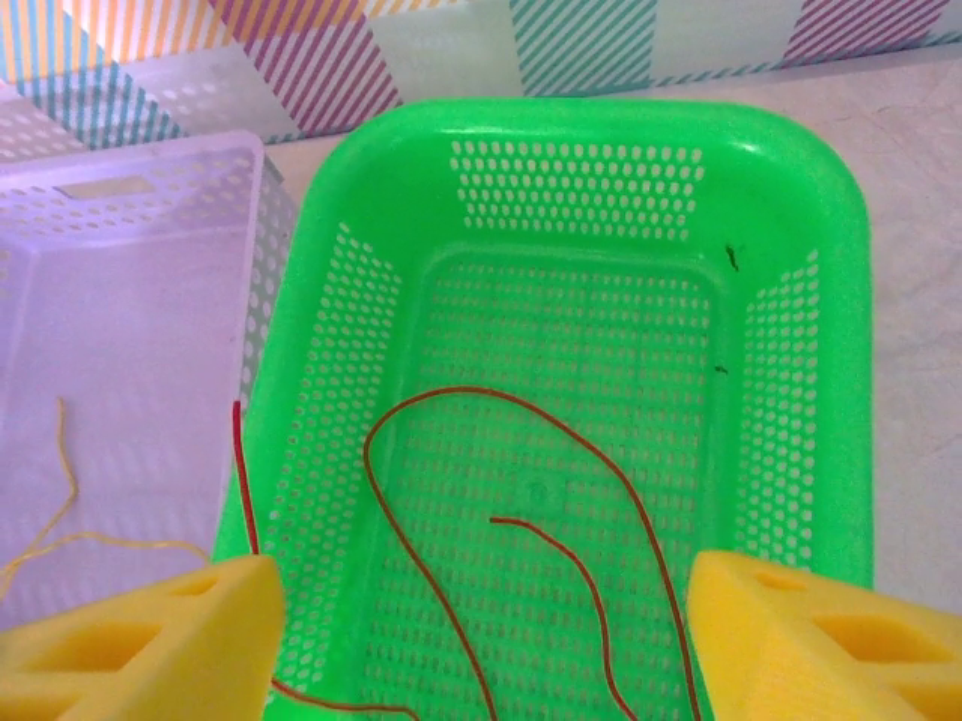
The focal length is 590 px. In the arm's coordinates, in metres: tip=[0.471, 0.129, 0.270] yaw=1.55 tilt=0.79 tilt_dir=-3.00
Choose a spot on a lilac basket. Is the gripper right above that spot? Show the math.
Lilac basket: pixel (145, 251)
Going straight down, the gripper lands at: (556, 566)
Offset right in the picture ≈ -0.293 m
Offset up in the picture ≈ 0.222 m
Picture right, in the arm's axes = (cos(yaw), sin(yaw)) = (cos(1.55), sin(1.55)) = (0.021, 1.000)
Picture up, in the arm's axes = (-sin(yaw), cos(yaw)) = (-1.000, 0.021)
Move = offset right · picture right + offset up · picture up = -0.293 · (0.021, 1.000) + 0.222 · (-1.000, 0.021) = (-0.228, -0.288) m
Goal = tip + move = (0.471, 0.129) + (-0.228, -0.288) = (0.243, -0.159) m
Length of the move = √((-0.228)² + (-0.288)²) = 0.367 m
Lined up (within 0.02 m)? 0.367 ≥ 0.02, so no
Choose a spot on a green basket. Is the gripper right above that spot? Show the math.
Green basket: pixel (647, 269)
Going straight down, the gripper lands at: (556, 566)
Offset right in the picture ≈ 0.063 m
Offset up in the picture ≈ 0.170 m
Picture right, in the arm's axes = (cos(yaw), sin(yaw)) = (cos(1.55), sin(1.55)) = (0.021, 1.000)
Picture up, in the arm's axes = (-sin(yaw), cos(yaw)) = (-1.000, 0.021)
Move = offset right · picture right + offset up · picture up = 0.063 · (0.021, 1.000) + 0.170 · (-1.000, 0.021) = (-0.169, 0.067) m
Goal = tip + move = (0.471, 0.129) + (-0.169, 0.067) = (0.302, 0.196) m
Length of the move = √((-0.169)² + 0.067²) = 0.182 m
Lined up (within 0.02 m)? 0.182 ≥ 0.02, so no
